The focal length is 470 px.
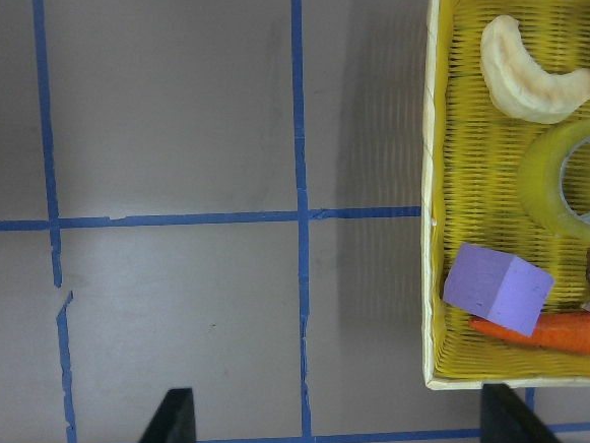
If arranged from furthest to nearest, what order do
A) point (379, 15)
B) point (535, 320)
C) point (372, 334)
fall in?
point (372, 334) > point (379, 15) > point (535, 320)

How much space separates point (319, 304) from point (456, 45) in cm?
28.4

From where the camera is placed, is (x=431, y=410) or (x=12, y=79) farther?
(x=431, y=410)

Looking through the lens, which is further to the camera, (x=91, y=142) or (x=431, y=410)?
(x=431, y=410)

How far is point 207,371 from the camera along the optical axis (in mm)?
483

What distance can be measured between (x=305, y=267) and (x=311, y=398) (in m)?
0.139

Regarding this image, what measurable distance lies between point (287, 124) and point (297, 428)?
312 mm

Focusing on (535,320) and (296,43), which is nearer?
(535,320)

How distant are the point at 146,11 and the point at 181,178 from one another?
15.8cm

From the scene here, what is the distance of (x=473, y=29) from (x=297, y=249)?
0.881 feet

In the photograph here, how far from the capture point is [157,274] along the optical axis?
472 millimetres

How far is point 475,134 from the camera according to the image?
456 mm

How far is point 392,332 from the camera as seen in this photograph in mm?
482

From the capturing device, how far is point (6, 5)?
44.3cm

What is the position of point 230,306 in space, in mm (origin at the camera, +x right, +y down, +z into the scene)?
(-66, 86, 476)

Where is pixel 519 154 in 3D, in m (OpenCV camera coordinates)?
(0.221, -0.065, 0.462)

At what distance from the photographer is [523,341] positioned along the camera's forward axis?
452 millimetres

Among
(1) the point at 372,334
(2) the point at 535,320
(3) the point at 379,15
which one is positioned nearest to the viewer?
(2) the point at 535,320

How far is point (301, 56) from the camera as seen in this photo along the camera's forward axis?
0.452 metres

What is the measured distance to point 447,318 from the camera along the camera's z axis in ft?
1.516

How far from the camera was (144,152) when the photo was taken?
459 mm

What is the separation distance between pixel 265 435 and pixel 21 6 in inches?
19.03

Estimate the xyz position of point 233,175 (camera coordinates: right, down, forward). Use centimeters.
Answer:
(-6.1, -4.5, 46.3)
